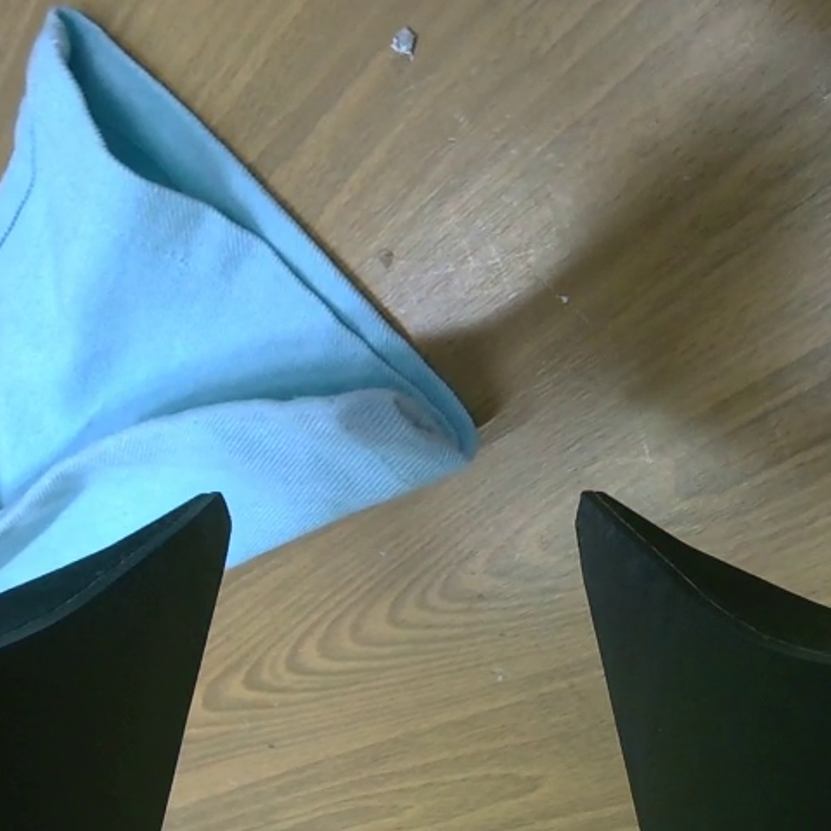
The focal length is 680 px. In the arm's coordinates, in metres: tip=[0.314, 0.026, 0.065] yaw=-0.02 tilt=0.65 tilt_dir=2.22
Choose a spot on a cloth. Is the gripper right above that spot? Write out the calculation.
Cloth: pixel (151, 345)
Where the gripper would land: (460, 449)
Gap right in the picture ≈ -0.115 m
Gap up in the picture ≈ 0.015 m
Picture right, in the arm's axes = (cos(yaw), sin(yaw)) = (cos(-0.02), sin(-0.02)) = (1.000, -0.020)
Picture up, in the arm's axes = (-sin(yaw), cos(yaw)) = (0.020, 1.000)
Move = gap right * picture right + gap up * picture up = -0.115 * (1.000, -0.020) + 0.015 * (0.020, 1.000) = (-0.115, 0.017) m
Target = tip + move = (0.314, 0.026) + (-0.115, 0.017) = (0.199, 0.043) m
Distance to move = sqrt((-0.115)^2 + 0.017^2) = 0.116 m
Lined up (within 0.02 m)? 0.116 >= 0.02, so no
